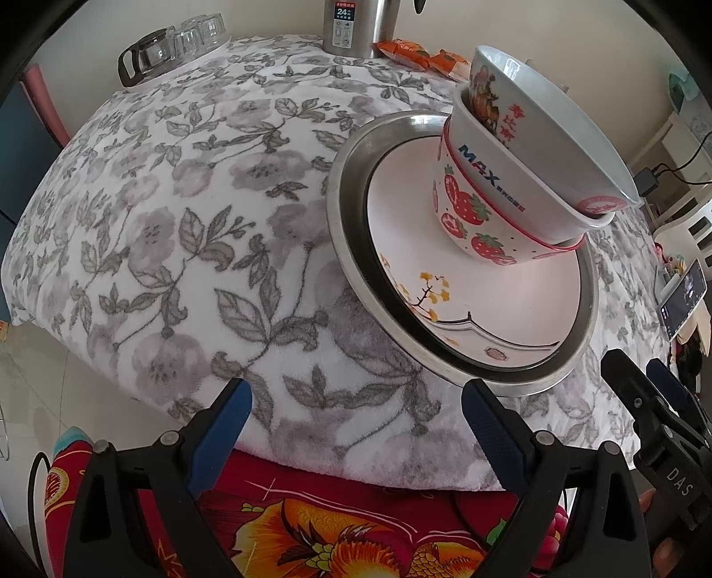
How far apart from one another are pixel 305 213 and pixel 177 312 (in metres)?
0.133

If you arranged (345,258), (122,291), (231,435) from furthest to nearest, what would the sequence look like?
(122,291) > (345,258) > (231,435)

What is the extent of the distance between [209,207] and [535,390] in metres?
0.290

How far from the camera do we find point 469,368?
13.2 cm

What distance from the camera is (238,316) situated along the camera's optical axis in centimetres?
18.8

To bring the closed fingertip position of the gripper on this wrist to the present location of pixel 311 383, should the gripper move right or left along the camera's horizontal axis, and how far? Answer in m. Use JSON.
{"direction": "left", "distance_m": 0.029}

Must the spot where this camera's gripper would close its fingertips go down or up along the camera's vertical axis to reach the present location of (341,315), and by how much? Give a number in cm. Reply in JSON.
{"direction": "up", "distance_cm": 2.8}

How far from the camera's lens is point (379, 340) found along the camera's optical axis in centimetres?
19.3

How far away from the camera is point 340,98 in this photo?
0.276 metres

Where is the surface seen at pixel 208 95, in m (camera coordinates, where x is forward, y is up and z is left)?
(0.267, 0.308, 0.214)

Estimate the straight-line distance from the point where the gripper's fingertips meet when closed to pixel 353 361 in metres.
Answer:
0.056

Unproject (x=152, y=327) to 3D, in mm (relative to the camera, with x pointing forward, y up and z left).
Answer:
(177, -17, 164)

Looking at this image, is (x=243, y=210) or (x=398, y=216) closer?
(x=398, y=216)

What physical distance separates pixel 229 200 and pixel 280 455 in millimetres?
214

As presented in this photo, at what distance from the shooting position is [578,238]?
0.384 ft

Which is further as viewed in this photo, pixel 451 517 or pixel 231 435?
pixel 451 517

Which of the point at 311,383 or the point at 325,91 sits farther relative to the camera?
the point at 325,91

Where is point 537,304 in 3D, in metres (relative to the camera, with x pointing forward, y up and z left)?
(0.171, 0.001, -0.136)

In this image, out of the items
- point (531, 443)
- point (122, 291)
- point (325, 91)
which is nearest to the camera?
point (531, 443)

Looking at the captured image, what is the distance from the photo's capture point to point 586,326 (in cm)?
15.1

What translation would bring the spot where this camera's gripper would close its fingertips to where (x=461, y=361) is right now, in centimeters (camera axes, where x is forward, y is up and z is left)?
(0.3, 0.6, -5.6)

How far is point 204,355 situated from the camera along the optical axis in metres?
0.177

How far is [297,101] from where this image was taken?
26.8cm

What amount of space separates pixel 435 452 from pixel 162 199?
0.335 m

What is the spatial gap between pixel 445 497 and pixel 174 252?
30.0cm

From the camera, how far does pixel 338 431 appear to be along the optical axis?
170 mm

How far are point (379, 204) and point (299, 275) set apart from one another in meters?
0.081
